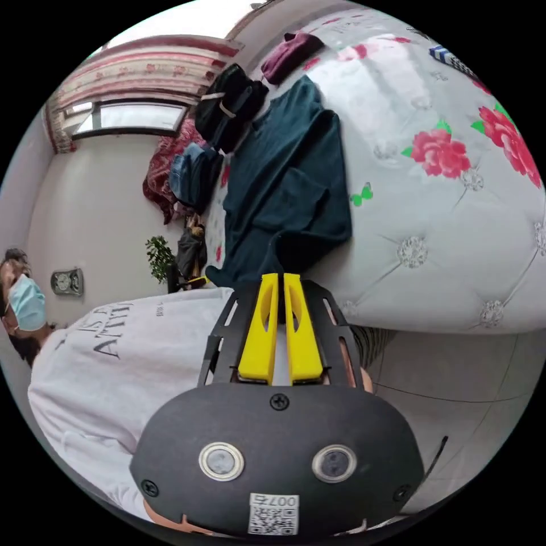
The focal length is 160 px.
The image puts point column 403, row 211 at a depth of 13.5 centimetres.
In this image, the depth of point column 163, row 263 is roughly 121.1 centimetres.
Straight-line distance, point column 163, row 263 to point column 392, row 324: 152.7 centimetres.
